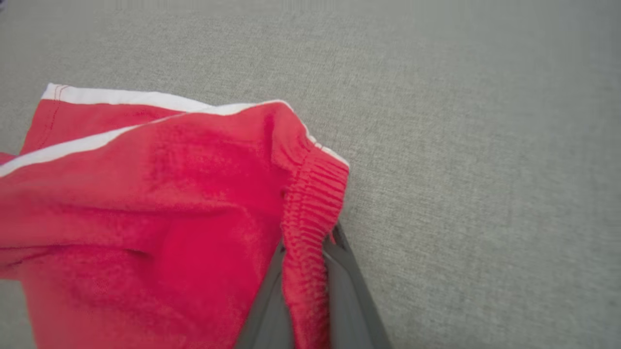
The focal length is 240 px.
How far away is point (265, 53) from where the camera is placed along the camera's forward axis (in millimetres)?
161

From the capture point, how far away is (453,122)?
0.12 meters

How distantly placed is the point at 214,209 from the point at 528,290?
0.448ft

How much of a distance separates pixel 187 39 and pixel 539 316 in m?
0.27

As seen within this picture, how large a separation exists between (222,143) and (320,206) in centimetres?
6.0

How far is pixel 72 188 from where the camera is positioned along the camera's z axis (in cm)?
11.2

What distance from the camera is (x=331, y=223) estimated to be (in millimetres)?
83

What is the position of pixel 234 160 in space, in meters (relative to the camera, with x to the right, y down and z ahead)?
(-0.035, -0.016, 0.112)

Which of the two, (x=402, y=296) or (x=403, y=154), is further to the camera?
(x=403, y=154)

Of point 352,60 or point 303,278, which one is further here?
point 352,60

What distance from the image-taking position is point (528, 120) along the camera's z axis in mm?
118

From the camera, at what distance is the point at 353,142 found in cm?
12.6

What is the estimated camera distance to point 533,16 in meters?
0.15

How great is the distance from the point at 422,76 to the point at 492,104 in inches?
1.56

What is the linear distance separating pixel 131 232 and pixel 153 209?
15 mm

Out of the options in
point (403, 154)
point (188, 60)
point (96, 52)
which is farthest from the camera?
point (96, 52)

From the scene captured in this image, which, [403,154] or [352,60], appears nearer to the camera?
[403,154]

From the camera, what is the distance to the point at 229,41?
17.3 cm

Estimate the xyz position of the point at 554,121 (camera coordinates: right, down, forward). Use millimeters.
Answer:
(124, -37, 116)

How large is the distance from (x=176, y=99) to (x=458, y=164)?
0.17 m

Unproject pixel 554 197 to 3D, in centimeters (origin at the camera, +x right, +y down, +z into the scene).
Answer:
(11.0, 0.1, 10.3)

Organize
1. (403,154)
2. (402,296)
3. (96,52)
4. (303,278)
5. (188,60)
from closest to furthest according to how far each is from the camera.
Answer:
(303,278) < (402,296) < (403,154) < (188,60) < (96,52)

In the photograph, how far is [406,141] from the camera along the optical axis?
122 millimetres
